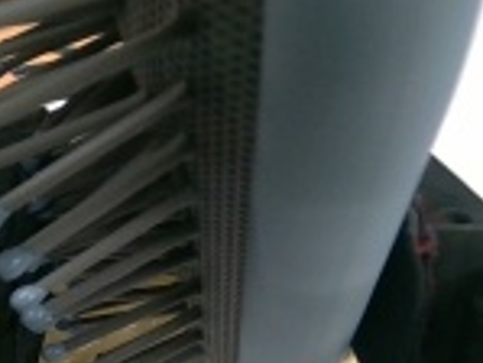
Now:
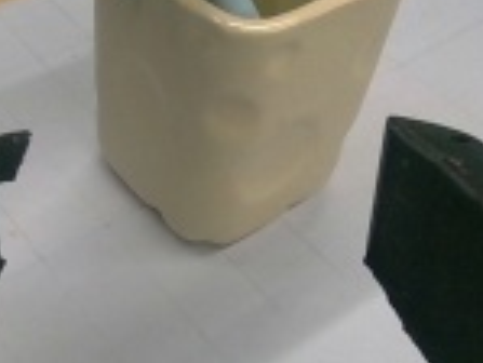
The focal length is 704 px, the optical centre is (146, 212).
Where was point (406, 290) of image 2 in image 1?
on the gripper
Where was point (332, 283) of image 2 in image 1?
out of view
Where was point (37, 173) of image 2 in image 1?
out of view
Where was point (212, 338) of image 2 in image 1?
out of view
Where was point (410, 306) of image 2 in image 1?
on the gripper
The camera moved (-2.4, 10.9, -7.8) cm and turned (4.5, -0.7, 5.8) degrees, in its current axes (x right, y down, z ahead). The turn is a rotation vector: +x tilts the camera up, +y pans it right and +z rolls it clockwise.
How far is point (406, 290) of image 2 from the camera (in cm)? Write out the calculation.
In image 1: it moves with the camera, so can't triangulate
Depth by eye ≈ 10.3 cm
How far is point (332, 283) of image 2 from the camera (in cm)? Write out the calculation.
In image 1: out of view, so can't triangulate
Depth by eye ≈ 26.9 cm
